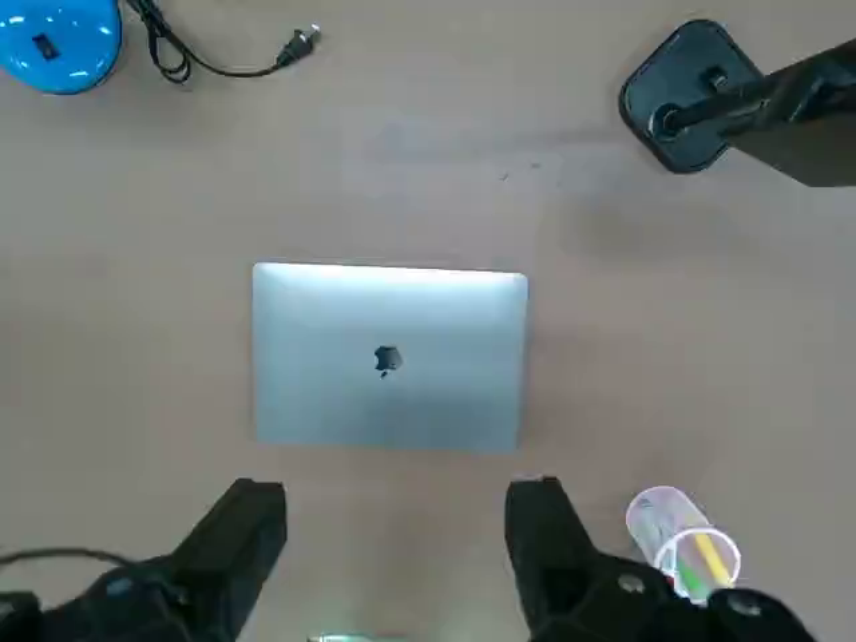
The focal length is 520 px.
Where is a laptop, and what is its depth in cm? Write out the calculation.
Position in the image: (388, 357)
Opposite edges: (252, 352), (524, 362)
Size in pixels = √((524 - 252)² + (362 - 352)²) = 272 px
Actual size ≈ 31.0 cm
Distance = focal length × actual size / size in pixels = 520 × 31.0 / 272 = 59.3 cm
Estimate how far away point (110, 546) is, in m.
0.647
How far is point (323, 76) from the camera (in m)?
0.540
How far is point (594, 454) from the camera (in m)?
0.619
